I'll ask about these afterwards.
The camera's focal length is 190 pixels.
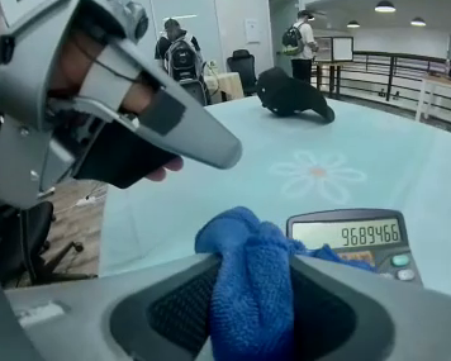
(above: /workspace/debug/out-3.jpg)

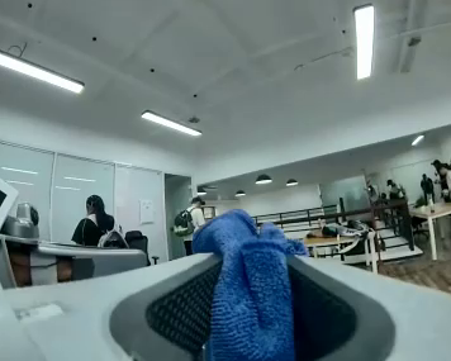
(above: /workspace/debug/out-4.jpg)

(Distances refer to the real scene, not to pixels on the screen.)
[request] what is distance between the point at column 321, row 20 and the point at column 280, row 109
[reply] Roughly 209.5 centimeters.
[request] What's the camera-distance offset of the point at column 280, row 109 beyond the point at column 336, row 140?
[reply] Roughly 69.8 centimeters.
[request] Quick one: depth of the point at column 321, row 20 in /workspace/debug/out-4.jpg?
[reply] Roughly 187.2 centimeters.
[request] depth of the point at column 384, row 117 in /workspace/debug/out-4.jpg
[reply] Roughly 263.2 centimeters.
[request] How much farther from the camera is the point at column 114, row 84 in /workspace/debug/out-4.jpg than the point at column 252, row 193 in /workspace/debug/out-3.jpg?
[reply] 264.9 centimeters.
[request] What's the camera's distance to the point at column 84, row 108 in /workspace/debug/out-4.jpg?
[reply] Roughly 302.9 centimeters.
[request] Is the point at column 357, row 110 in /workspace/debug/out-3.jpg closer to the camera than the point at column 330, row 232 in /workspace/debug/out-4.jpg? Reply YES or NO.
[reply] YES.
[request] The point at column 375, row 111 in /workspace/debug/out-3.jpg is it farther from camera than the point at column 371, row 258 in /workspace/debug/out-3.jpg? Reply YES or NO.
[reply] YES.
